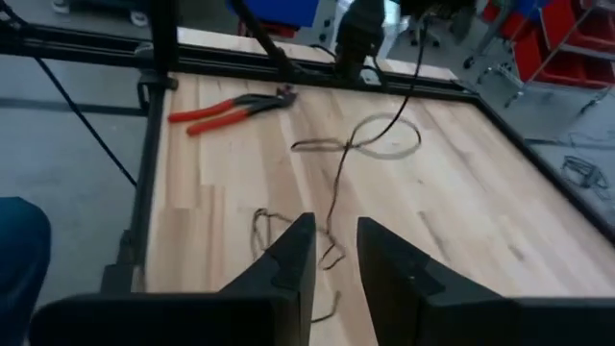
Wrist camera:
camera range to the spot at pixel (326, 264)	36.6 cm
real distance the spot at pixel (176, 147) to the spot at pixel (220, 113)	10.4 cm
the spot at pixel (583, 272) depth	46.9 cm
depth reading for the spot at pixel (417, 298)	6.2 cm
